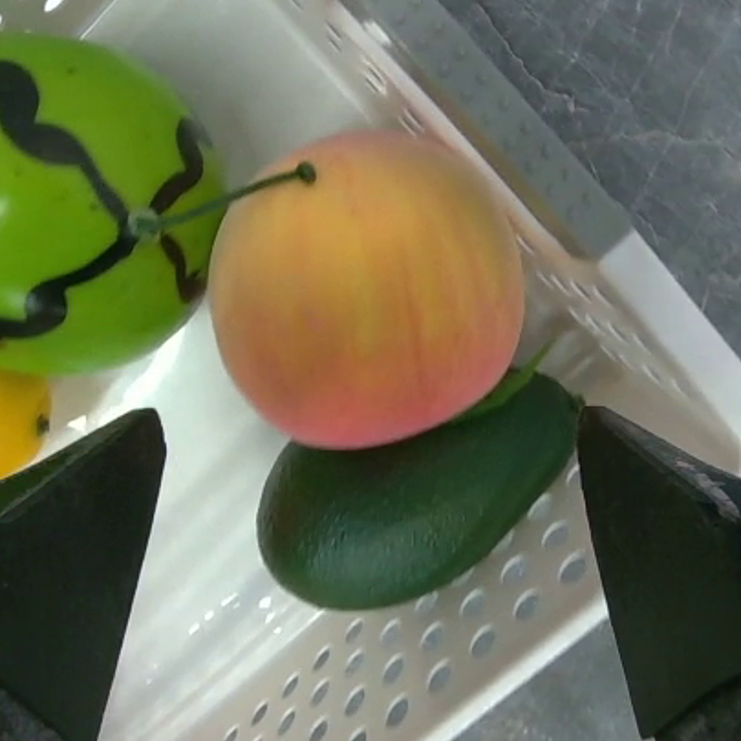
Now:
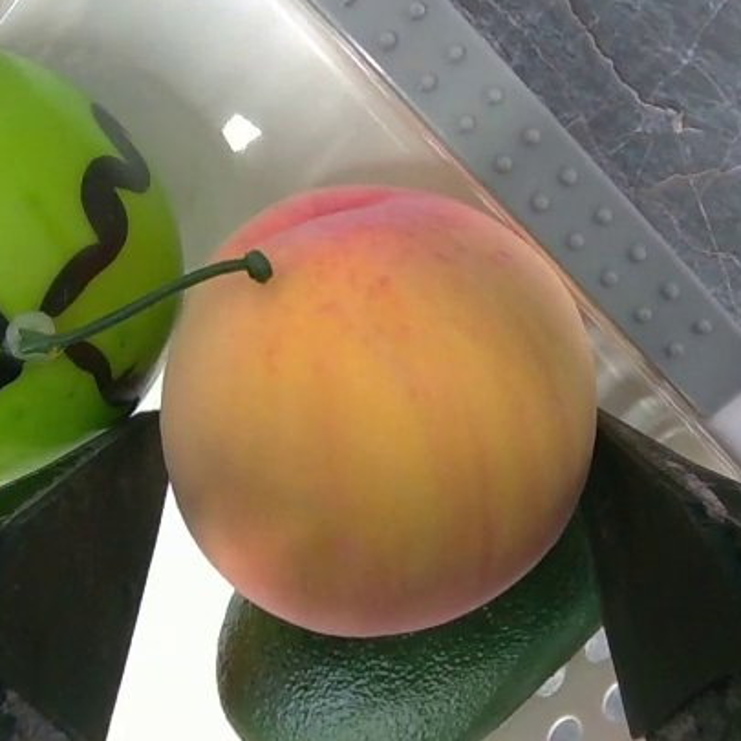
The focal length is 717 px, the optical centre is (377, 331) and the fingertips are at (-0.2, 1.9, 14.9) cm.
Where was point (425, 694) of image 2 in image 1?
[435, 508]
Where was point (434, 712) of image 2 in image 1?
[442, 523]
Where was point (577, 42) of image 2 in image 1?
[496, 47]
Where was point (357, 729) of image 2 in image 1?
[383, 540]
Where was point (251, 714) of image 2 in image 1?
[296, 548]
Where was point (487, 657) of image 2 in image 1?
[479, 478]
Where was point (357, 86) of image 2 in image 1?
[344, 81]
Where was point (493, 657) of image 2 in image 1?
[484, 478]
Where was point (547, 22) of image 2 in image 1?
[475, 33]
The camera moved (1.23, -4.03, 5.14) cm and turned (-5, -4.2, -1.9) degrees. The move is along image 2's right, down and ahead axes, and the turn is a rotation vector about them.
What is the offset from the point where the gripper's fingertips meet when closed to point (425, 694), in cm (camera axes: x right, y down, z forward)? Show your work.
Same point in image 1: (435, 508)
Lens distortion: small
Corrected for the turn = (435, 508) rotated by (5, 4.2, 1.9) degrees = (482, 447)
Disparity in y = 447 - 694 = -247 px
Pixels from centre = 447 - 331 = 116 px
Depth = (focal length * move down - pixels from centre * move ahead) / disparity = (717 * (-4.03) - 116 * 5.14) / (-247) = (-2889.51 - 596.24) / (-247) = -3485.75 / (-247) = 14.1 cm
Right of the camera = (x - centre x) * depth / focal length = (425 - 377) * 14.1 / 717 = 0.9 cm
Down from the camera = (y - centre y) * depth / focal length = (694 - 331) * 14.1 / 717 = 7.1 cm
Offset = (right, down, depth) - fingertips = (0.9, 7.1, 14.1) - (-0.2, 1.9, 14.9) = (1.1, 5.2, -0.8) cm
Between the fingers? no
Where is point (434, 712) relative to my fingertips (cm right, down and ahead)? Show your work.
Same point in image 1: (442, 523)
Lens distortion: small
Corrected for the turn = (442, 523) rotated by (5, 4.2, 1.9) degrees = (488, 462)
Disparity in y = 462 - 712 = -250 px
Pixels from centre = 462 - 331 = 131 px
Depth = (focal length * move down - pixels from centre * move ahead) / disparity = (717 * (-4.03) - 131 * 5.14) / (-250) = (-2889.51 - 673.34) / (-250) = -3562.85 / (-250) = 14.3 cm
Right of the camera = (x - centre x) * depth / focal length = (434 - 377) * 14.3 / 717 = 1.1 cm
Down from the camera = (y - centre y) * depth / focal length = (712 - 331) * 14.3 / 717 = 7.6 cm
Offset = (right, down, depth) - fingertips = (1.1, 7.6, 14.3) - (-0.2, 1.9, 14.9) = (1.3, 5.7, -0.6) cm
Between the fingers? no
